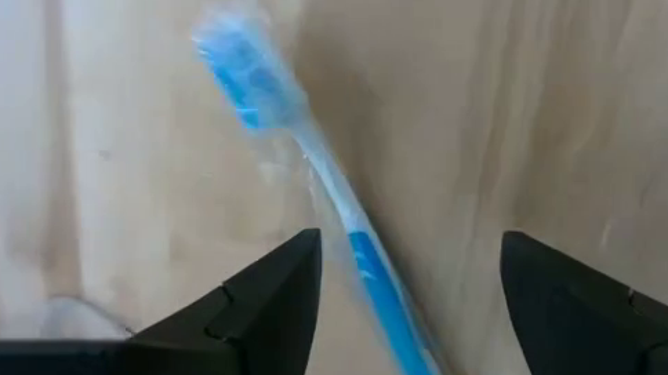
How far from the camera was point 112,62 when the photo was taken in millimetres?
155

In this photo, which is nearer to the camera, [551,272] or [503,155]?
[551,272]

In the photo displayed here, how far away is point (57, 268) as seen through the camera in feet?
0.641

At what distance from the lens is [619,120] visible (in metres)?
0.099

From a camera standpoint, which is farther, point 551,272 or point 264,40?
point 264,40

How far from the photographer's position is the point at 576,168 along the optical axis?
10.6 centimetres

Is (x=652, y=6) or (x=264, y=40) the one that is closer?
(x=652, y=6)

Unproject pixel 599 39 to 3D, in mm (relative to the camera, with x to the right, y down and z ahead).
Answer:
(61, -34, 97)

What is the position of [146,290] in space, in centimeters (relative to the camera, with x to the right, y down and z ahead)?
(-7.1, 3.9, 17.8)

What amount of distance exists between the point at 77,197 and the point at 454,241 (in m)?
0.144

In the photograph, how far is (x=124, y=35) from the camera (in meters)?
0.150

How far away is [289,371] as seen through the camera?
3.53 inches

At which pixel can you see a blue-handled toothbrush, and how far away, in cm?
(344, 210), 13.2 cm

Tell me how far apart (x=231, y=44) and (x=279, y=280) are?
8.1 cm

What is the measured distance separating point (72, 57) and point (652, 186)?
0.600 feet

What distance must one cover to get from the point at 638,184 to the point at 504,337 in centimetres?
5.5

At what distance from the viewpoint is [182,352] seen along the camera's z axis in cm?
4.9

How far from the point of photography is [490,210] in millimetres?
117
